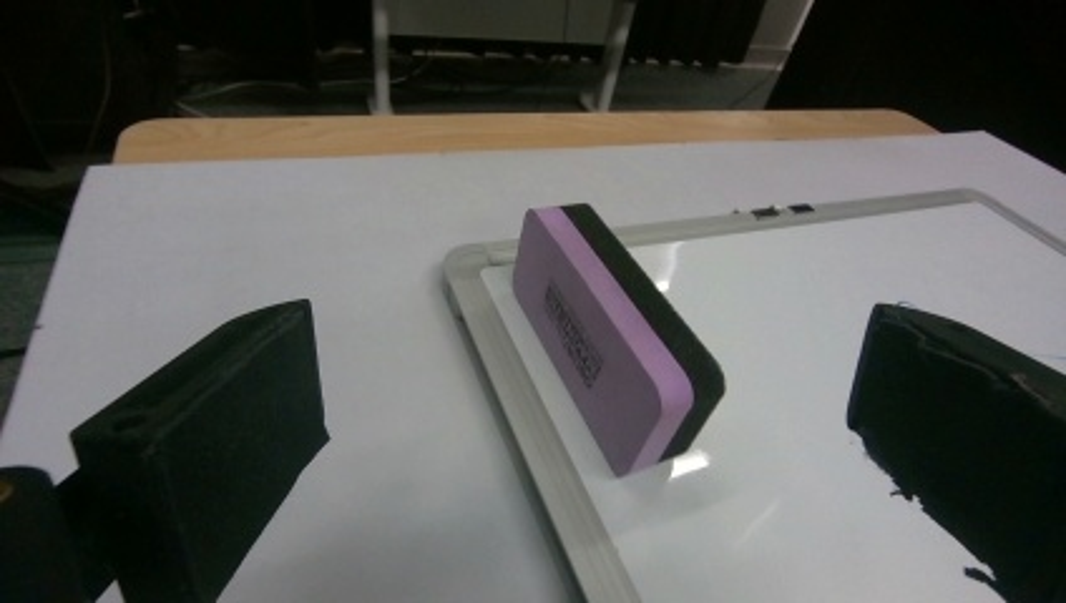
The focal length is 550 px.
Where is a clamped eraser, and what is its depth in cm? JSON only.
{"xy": [637, 370], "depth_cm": 17.8}
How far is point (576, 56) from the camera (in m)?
1.789
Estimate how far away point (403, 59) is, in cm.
188.7
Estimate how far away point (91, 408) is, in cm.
19.8
